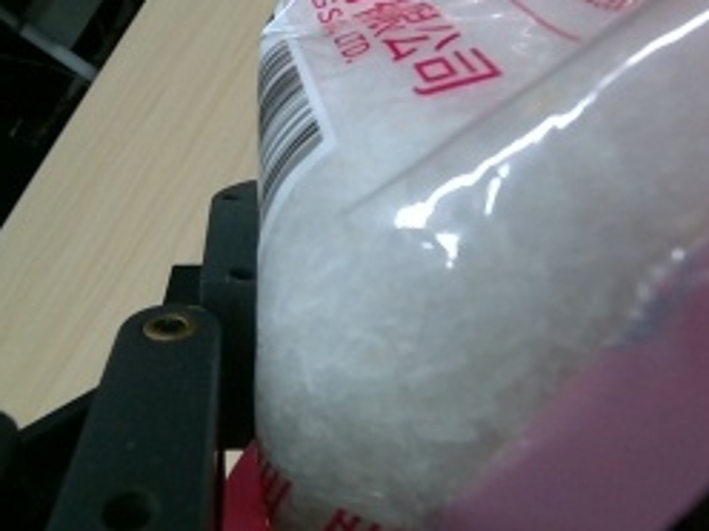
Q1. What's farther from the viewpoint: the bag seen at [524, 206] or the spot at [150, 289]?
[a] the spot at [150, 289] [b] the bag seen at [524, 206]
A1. [a]

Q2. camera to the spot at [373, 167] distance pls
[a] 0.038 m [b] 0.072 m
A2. [b]

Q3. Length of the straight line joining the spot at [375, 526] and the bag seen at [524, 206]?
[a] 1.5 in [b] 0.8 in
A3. [a]

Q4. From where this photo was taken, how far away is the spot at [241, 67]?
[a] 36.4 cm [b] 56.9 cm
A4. [a]

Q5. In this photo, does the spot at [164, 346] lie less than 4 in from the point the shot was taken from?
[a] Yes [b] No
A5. [a]

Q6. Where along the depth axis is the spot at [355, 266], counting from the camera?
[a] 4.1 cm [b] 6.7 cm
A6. [b]

